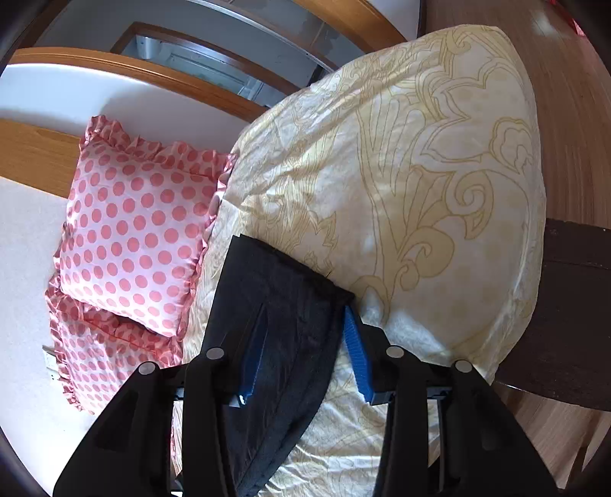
Point [321, 157] is how far from the camera? -> 7.2in
what is distance of point [230, 377] to the camera -> 2.8in
Compare point [237, 269] with point [171, 229]: which one is closer to the camera? -> point [237, 269]
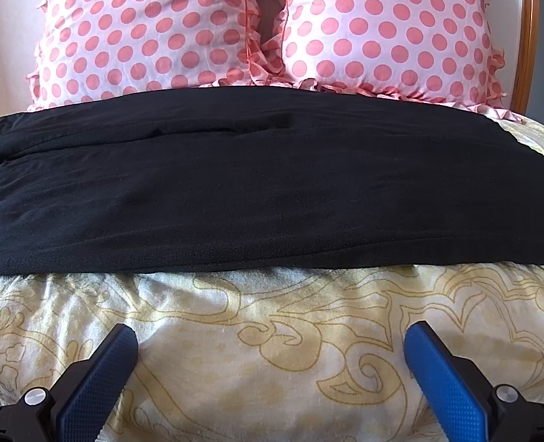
Point [113, 383] is how far from the camera? -> 3.2in
what is distance of point [61, 223] to the camera -> 6.9in
Compare point [402, 432] with point [78, 187]: which one is closer to the camera? -> point [402, 432]
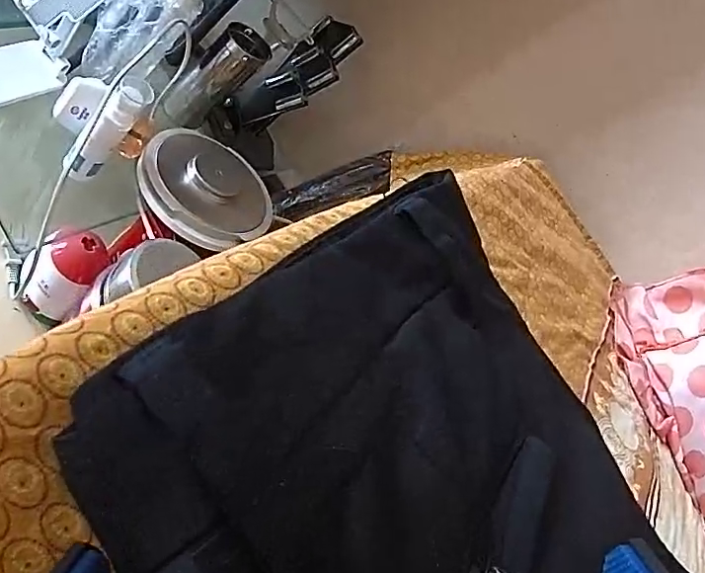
Point [37, 136] is how far from the camera? -> 19.2in
what is distance of point [89, 468] to the camera -> 4.3in
Compare point [118, 408] with point [147, 167]: which one is closer to the camera? -> point [118, 408]
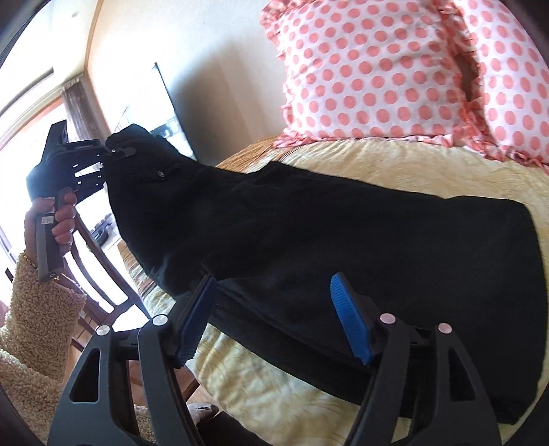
Point [272, 203] is how far from the camera? -> 10.7in
what is distance of point [235, 140] to the camera -> 34.6in
Compare point [264, 226] with point [321, 172]: which one is closer to the camera? -> point [264, 226]
